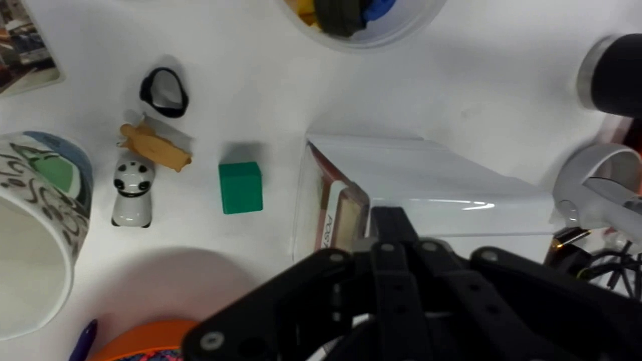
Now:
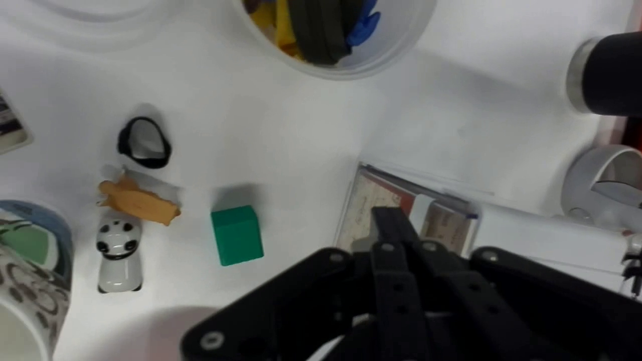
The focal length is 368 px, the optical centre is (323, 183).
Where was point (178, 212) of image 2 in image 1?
[189, 161]
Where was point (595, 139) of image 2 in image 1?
[597, 136]
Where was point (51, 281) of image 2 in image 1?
[73, 207]
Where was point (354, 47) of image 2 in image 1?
[369, 22]
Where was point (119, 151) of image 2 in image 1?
[141, 98]
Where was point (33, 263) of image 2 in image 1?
[59, 190]
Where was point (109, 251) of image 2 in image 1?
[124, 189]
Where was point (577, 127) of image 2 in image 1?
[581, 122]
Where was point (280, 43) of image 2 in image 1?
[299, 11]
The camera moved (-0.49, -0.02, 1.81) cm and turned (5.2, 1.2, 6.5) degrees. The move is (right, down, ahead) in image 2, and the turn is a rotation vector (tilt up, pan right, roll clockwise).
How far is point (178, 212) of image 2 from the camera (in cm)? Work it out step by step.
In image 1: (189, 161)
Lens distortion: small
Corrected for the turn = (189, 161) rotated by (-5.2, -1.2, -6.5) degrees = (180, 210)
Parallax in x = 180 − 178 = 2 px, too small to triangulate
Estimated depth ≈ 24.9 cm
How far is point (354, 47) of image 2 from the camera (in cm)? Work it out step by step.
In image 1: (369, 22)
Lens distortion: small
Corrected for the turn = (369, 22) rotated by (-5.2, -1.2, -6.5) degrees = (344, 57)
Parallax in x = 344 − 354 = -10 px
Pixels from centre = 344 − 323 = 21 px
Depth = (focal length × move right − pixels from centre × move ahead) ÷ parallax = (368 × (-0.49) − 21 × 1.81) ÷ (-10) = (-180.32 − 38.01) ÷ (-10) = -218.33 ÷ (-10) = 21.8 cm
